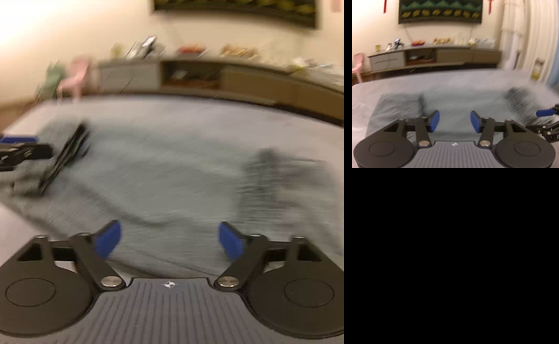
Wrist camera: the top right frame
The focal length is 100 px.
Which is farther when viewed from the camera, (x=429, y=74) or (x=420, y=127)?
(x=429, y=74)

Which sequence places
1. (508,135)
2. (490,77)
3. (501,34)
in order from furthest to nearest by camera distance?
(501,34) → (490,77) → (508,135)

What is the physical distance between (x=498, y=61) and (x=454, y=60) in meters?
0.82

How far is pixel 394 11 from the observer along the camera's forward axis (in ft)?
3.78

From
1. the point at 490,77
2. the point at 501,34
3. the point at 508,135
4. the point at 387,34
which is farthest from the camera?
the point at 501,34

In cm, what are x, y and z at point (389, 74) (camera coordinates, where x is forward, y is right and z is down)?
(148.0, -112.9, -18.1)

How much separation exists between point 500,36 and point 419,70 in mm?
1788

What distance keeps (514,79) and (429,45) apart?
133.0cm

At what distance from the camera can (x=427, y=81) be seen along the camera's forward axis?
1.616ft

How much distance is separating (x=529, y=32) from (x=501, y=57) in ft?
2.66

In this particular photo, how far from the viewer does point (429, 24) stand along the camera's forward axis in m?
1.47

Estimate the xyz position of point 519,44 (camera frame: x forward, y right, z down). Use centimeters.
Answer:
(157.5, 123.4, -79.0)

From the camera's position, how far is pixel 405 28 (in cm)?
137.4

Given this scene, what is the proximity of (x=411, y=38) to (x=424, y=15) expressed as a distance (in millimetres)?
475

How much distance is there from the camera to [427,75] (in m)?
0.54

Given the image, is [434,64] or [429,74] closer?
[429,74]

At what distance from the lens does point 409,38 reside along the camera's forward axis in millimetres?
1499

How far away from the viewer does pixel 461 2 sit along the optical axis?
1.29 m

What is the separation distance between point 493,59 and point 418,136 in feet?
6.10

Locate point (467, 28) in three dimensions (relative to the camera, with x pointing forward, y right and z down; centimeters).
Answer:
(167.1, 22.5, -102.0)

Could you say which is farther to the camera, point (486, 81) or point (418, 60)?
point (418, 60)

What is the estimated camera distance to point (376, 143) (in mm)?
46

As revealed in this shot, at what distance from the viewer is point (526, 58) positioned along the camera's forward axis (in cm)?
156.3
